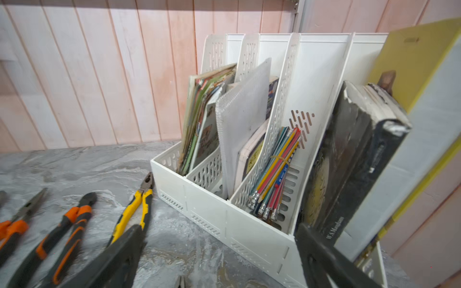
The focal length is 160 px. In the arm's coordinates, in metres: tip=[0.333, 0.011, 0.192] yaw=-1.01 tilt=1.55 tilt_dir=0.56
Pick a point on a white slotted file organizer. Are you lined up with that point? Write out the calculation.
White slotted file organizer: at (224, 214)
Going straight down, the gripper lands: below the picture
Error right in the picture ≈ -0.001 m
Error up in the picture ≈ 0.098 m
Picture right, in the arm's axes = (cos(yaw), sin(yaw)) = (cos(-1.01), sin(-1.01)) = (0.532, -0.847)
Picture up, in the arm's axes = (-sin(yaw), cos(yaw)) = (0.847, 0.532)
Move = error right × picture right + error up × picture up = -0.001 × (0.532, -0.847) + 0.098 × (0.847, 0.532) = (0.082, 0.053) m
Target = tip + move = (0.333, 0.011) + (0.082, 0.053) = (0.415, 0.064) m
Length of the move = √(0.082² + 0.053²) = 0.098 m
Lined up (within 0.02 m)? 0.098 ≥ 0.02, so no
